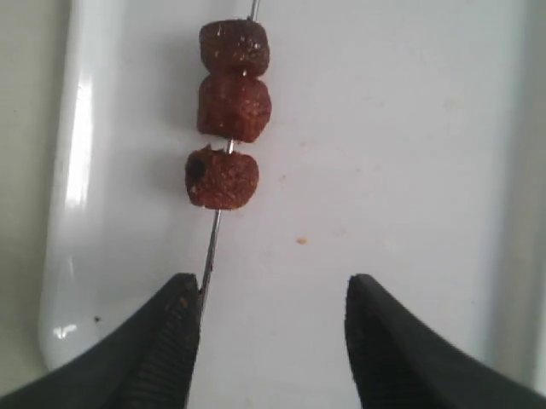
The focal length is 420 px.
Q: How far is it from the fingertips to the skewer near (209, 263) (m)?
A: The skewer near (209, 263) is 0.05 metres away.
